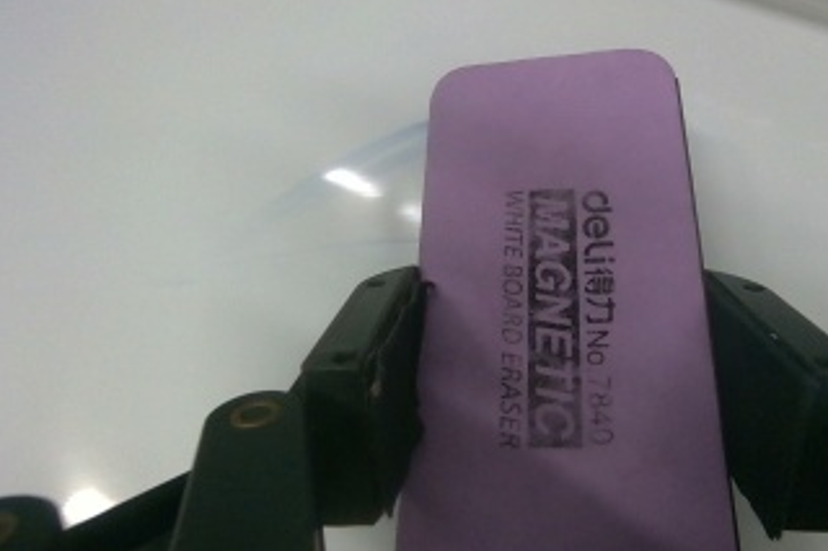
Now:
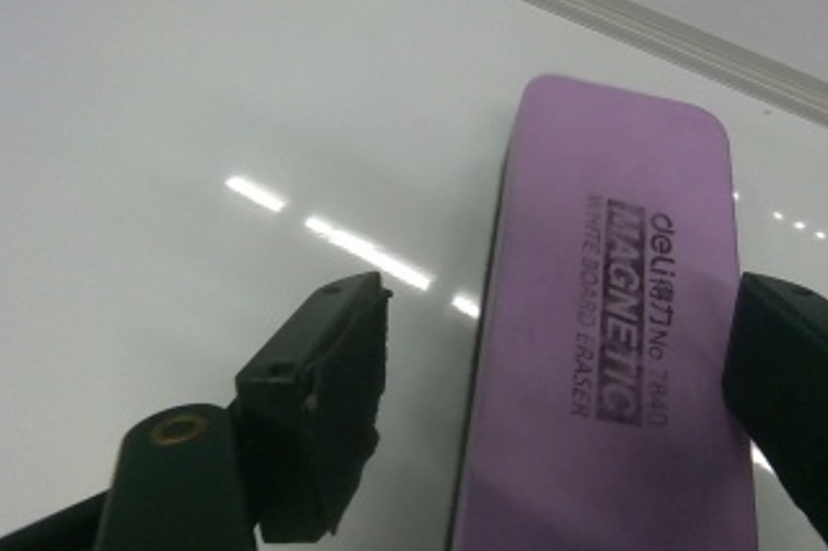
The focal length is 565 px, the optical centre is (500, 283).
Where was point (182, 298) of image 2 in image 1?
hidden
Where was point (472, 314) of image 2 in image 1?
hidden
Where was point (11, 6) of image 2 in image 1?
[258, 87]
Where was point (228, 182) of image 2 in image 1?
hidden
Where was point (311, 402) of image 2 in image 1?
on the gripper
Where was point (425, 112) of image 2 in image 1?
[715, 176]
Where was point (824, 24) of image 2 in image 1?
out of view
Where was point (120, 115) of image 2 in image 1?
[384, 202]
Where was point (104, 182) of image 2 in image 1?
hidden
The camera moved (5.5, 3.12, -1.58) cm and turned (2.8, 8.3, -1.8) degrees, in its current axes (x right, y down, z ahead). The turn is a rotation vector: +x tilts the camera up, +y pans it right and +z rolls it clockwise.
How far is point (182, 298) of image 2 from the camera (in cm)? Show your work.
Same point in image 1: hidden, so can't triangulate
Depth ≈ 13.2 cm
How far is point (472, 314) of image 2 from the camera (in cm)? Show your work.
Same point in image 1: hidden, so can't triangulate
Depth ≈ 13.8 cm
